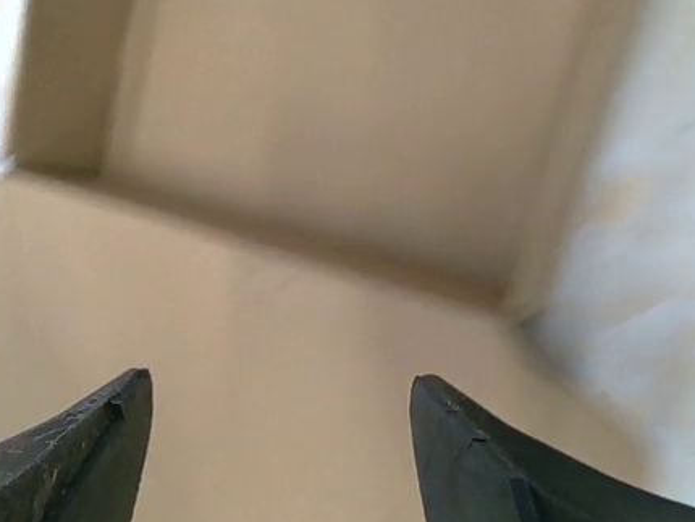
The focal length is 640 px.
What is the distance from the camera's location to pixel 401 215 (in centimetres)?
28.7

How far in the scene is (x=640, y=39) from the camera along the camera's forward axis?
254mm

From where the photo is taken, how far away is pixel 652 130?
9.86 inches

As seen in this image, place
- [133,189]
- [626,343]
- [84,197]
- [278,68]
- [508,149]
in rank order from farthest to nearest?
1. [133,189]
2. [278,68]
3. [84,197]
4. [508,149]
5. [626,343]

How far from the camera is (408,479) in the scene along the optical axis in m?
0.27

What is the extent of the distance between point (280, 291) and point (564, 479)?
17.0 centimetres

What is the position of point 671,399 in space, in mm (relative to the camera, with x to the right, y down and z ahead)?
(120, 52, 242)

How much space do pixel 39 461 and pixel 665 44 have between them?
10.03 inches

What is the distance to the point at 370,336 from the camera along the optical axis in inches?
9.72

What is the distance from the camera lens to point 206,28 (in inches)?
13.17

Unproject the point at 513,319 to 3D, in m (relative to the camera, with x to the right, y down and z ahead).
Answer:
(0.064, 0.023, 0.253)

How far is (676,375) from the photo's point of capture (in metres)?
0.24

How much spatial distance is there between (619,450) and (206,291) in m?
0.17

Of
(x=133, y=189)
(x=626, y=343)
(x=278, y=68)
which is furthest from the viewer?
(x=133, y=189)

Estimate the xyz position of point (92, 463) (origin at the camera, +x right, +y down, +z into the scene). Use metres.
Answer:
(-0.043, 0.034, 0.102)

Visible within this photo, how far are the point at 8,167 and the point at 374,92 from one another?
189 millimetres

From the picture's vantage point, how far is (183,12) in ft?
1.12

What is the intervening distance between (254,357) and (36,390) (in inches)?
5.73

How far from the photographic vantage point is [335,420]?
0.26 m

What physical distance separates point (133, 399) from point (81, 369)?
0.20 m

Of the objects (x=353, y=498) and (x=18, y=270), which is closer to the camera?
(x=353, y=498)

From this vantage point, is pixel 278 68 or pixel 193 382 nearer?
pixel 193 382

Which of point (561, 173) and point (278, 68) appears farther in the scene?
point (278, 68)
